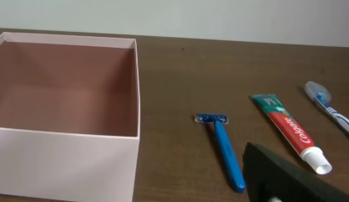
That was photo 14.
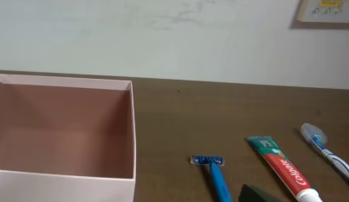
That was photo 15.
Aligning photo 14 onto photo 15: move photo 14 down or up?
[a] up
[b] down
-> [b]
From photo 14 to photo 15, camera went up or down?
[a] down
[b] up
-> [b]
